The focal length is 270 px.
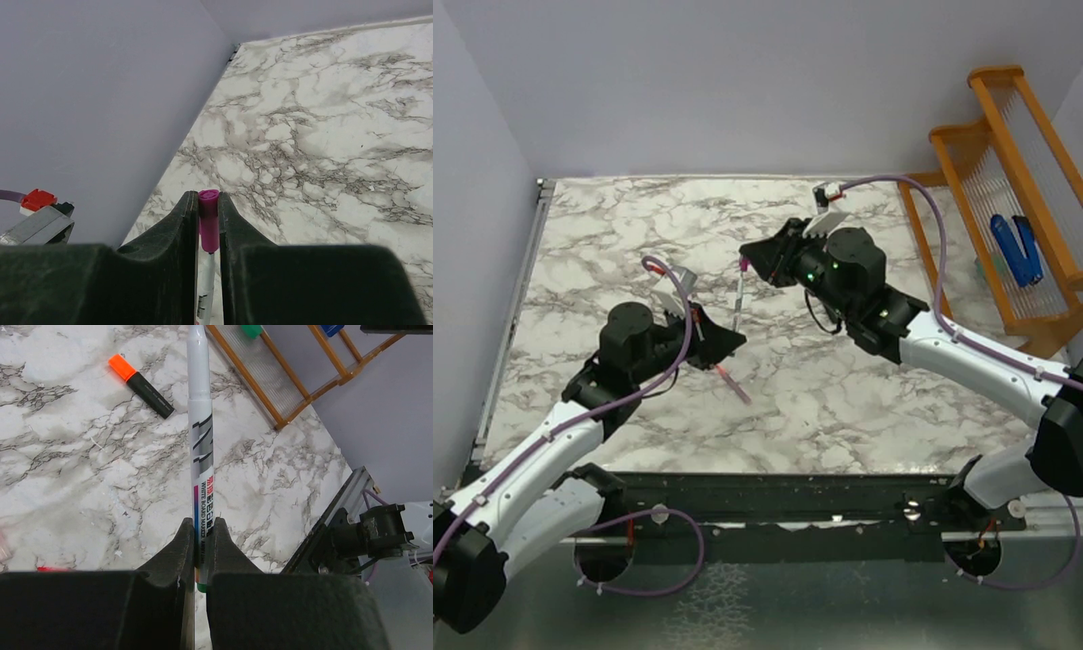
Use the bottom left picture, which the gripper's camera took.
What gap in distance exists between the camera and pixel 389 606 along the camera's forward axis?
1.932 ft

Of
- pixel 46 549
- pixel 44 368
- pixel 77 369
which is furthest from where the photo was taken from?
pixel 77 369

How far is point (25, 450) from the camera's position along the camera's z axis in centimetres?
27.7

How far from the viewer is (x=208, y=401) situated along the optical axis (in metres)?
0.10

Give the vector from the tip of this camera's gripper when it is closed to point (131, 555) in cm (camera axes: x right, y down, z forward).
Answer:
(-9.4, 5.6, 15.7)

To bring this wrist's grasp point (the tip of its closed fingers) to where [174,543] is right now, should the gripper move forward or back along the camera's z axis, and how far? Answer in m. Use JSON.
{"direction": "back", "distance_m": 0.044}

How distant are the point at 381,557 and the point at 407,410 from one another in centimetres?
39.3

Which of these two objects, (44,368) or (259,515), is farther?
(259,515)

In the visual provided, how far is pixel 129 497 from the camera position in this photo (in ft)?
1.07

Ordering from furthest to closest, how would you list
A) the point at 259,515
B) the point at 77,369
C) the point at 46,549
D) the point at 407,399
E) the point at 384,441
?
the point at 384,441 → the point at 407,399 → the point at 259,515 → the point at 77,369 → the point at 46,549

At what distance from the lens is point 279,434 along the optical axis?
571 millimetres

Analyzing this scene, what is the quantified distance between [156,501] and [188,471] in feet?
0.23

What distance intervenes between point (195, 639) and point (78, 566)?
0.16 m

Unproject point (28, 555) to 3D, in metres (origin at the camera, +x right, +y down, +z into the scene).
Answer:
(-0.182, 0.061, 0.250)

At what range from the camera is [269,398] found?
563mm

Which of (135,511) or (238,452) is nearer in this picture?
(135,511)

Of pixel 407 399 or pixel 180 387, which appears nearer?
pixel 180 387

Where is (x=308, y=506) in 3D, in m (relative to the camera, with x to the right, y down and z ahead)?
(0.183, 0.033, 0.543)

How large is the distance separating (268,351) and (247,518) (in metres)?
0.45

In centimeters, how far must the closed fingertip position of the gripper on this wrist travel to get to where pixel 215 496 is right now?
26.0

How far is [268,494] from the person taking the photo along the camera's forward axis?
48.4 centimetres

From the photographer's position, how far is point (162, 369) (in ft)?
1.42

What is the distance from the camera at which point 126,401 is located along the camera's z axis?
1.219 ft

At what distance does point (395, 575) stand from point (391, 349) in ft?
1.75

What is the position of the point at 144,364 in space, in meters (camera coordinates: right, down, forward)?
(-0.117, -0.199, 0.413)

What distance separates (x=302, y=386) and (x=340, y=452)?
0.21 metres

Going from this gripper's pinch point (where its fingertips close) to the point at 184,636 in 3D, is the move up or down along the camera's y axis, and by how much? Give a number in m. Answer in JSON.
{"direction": "down", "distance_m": 0.020}
